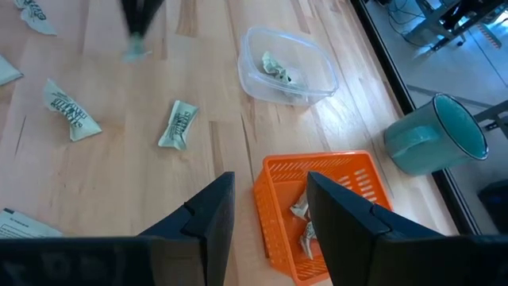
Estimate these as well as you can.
<question>How many mm is the packet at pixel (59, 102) from the camera along each axis? The axes are x right, y down, z forward; give signed x, y, z.</question>
<answer>(-166, -33, 219)</answer>
<question>Describe the teal cup's position with the gripper's fingertips as the reference point: three values x, y, z in mm, camera axes x right, y down, z forward.</question>
<answer>(242, -22, 248)</answer>
